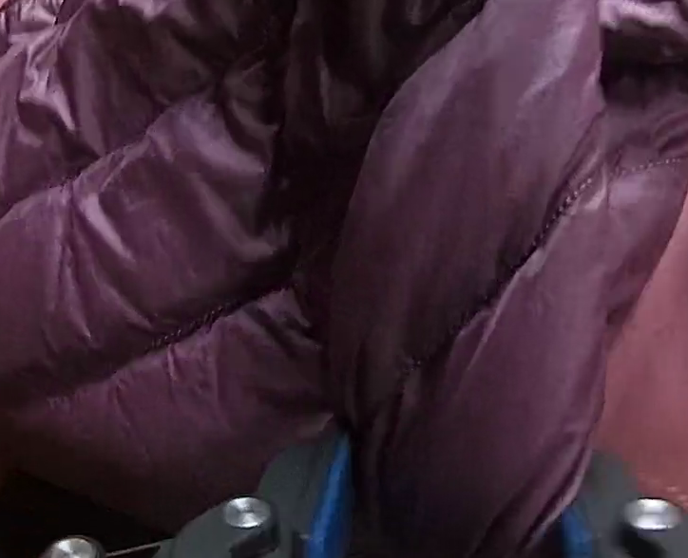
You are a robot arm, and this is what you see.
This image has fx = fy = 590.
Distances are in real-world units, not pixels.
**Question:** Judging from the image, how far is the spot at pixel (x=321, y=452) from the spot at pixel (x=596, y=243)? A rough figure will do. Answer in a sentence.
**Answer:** I get 0.06 metres.

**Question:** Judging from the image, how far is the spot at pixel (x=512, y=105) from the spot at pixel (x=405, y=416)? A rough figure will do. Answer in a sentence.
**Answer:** I get 0.05 metres.

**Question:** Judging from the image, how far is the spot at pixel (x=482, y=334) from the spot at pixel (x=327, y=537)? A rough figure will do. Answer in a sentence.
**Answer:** I get 0.04 metres.

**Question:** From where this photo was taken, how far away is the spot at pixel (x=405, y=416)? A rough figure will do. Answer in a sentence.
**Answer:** I'd say 0.09 metres.

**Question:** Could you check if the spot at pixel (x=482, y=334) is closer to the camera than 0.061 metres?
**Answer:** no

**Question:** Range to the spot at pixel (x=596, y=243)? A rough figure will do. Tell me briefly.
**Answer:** Maybe 0.08 metres.

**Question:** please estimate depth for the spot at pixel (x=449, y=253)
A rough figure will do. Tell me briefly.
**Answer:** Maybe 0.08 metres.

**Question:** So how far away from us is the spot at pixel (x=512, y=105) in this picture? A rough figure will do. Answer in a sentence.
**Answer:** The depth is 0.08 metres.

